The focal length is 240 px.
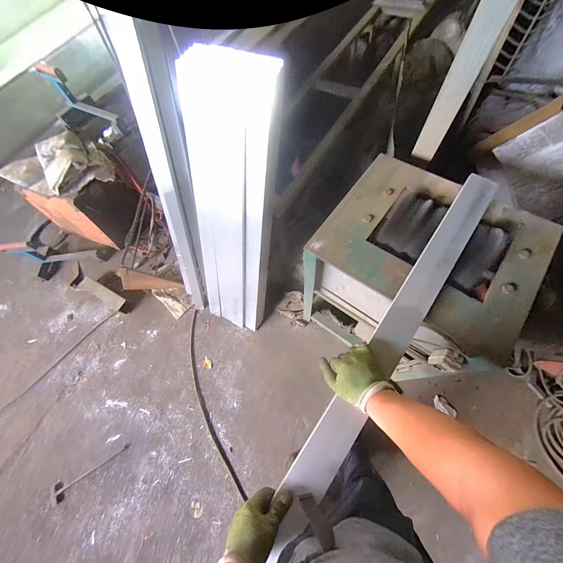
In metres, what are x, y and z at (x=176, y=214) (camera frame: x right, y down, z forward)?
(-0.467, -0.300, 1.085)

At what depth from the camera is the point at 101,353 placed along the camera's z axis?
142.4cm

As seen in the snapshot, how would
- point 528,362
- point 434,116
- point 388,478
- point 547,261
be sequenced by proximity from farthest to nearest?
point 528,362 > point 388,478 > point 434,116 > point 547,261

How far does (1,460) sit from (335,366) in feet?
6.163

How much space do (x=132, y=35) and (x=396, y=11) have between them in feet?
6.336

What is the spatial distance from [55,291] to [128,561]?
1.546 metres

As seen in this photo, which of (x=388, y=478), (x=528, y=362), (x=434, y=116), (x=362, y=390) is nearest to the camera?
(x=362, y=390)

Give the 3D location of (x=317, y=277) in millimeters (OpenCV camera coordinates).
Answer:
(147, -18, 977)

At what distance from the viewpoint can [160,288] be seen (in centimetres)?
156.7

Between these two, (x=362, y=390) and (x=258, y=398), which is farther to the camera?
(x=258, y=398)

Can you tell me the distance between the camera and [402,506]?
104.0 cm

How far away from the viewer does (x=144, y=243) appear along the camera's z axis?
68.56 inches

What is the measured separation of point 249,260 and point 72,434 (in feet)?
4.443

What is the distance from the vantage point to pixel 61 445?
4.245 ft

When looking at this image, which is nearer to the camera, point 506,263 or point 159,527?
point 506,263

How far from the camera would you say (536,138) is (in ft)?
3.752

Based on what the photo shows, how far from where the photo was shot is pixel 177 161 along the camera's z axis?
986mm

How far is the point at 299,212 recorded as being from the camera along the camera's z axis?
128.6 centimetres

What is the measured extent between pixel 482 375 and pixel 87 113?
2828mm

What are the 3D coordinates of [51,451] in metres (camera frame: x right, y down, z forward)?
(-1.207, 0.892, 1.277)

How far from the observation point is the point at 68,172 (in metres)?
1.295

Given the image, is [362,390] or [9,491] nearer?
[362,390]

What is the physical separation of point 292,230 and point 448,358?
0.931 metres
